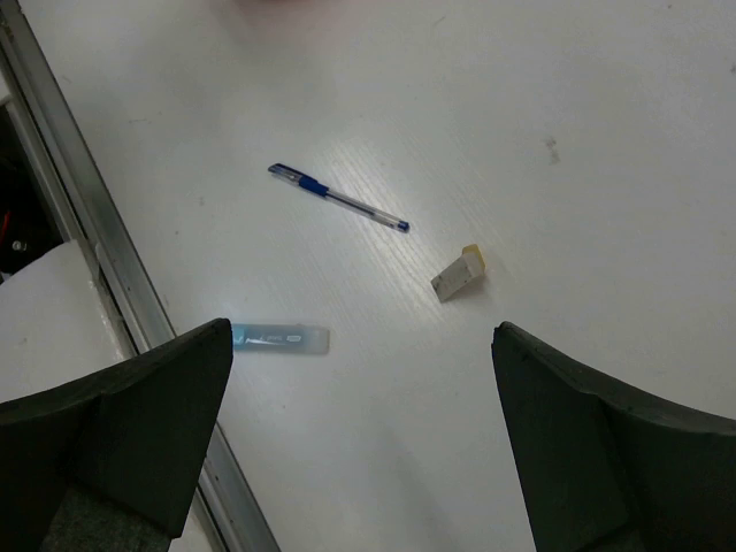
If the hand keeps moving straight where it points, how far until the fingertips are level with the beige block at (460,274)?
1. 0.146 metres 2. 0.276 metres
1. 0.146 metres
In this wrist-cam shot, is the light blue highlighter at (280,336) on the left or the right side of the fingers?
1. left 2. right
1. left
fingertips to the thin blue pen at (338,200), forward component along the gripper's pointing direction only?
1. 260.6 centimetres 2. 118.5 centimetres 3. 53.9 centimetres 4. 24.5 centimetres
4. 24.5 centimetres
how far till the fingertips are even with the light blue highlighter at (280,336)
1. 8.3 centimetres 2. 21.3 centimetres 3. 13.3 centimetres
3. 13.3 centimetres
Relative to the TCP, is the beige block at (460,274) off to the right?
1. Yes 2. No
1. Yes
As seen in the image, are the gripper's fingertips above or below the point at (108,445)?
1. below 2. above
2. above
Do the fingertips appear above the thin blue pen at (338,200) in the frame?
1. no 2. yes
1. no
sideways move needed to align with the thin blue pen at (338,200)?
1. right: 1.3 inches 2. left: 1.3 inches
2. left: 1.3 inches
